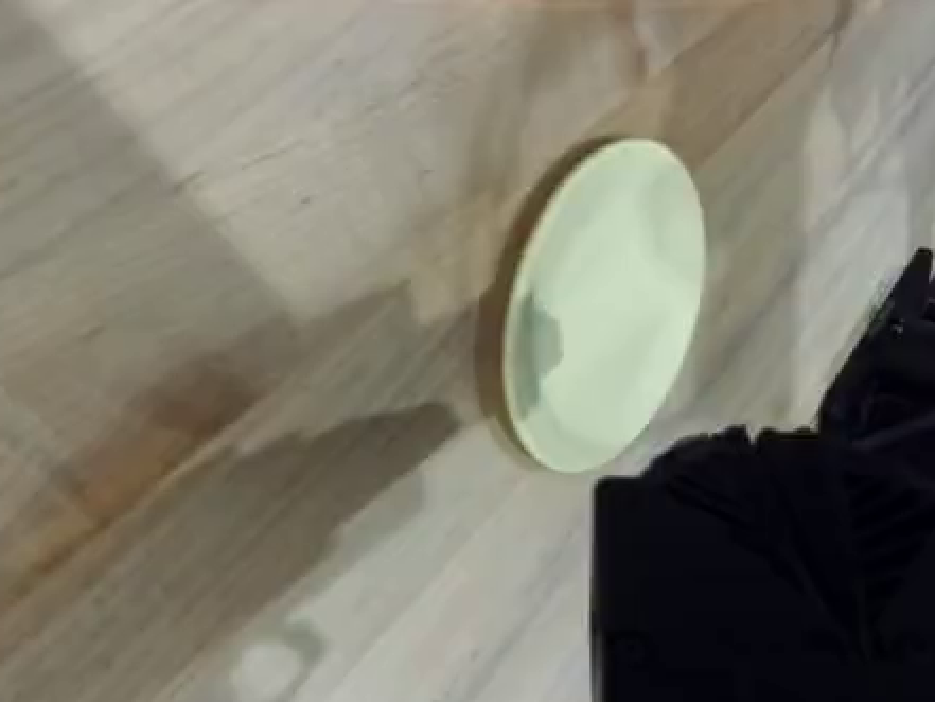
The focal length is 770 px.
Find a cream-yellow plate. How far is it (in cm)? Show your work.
Position in the image: (607, 289)
Edges: (562, 471), (645, 140)
Apparent size = sqrt((645 - 562)**2 + (471 - 140)**2) = 341 px
Actual size ~ 11.5 cm
Distance from the camera = focal length * actual size / apparent size = 770 * 11.5 / 341 = 26.0 cm
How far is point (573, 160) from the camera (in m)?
0.236
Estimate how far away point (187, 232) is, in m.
0.148
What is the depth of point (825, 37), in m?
0.358
